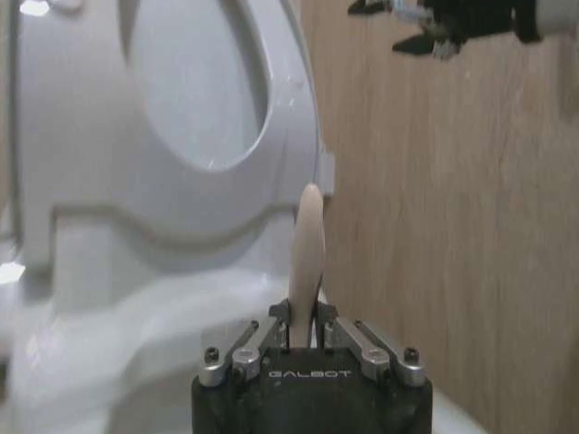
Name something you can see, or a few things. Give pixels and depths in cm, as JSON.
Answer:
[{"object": "toilet brush", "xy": [306, 258], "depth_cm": 18.4}]

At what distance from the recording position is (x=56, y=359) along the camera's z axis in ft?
0.821

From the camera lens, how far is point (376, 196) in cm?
79.0

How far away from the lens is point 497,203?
581 millimetres

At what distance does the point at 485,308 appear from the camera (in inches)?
23.40

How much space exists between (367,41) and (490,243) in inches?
19.53

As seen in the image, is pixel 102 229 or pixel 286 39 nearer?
pixel 102 229

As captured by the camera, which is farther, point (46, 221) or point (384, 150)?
point (384, 150)

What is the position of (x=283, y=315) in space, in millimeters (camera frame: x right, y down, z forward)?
(-3, 44, 177)

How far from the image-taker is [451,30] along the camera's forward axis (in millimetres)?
333

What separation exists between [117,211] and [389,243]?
0.629m

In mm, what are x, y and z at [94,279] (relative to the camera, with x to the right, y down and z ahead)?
(-195, 47, 297)

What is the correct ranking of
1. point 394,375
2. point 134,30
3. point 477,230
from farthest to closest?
point 477,230 > point 134,30 > point 394,375

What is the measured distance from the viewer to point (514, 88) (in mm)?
562

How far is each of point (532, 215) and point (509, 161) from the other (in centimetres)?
8.6

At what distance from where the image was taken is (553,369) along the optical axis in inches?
20.29

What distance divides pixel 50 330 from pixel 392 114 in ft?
2.412

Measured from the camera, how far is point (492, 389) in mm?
585
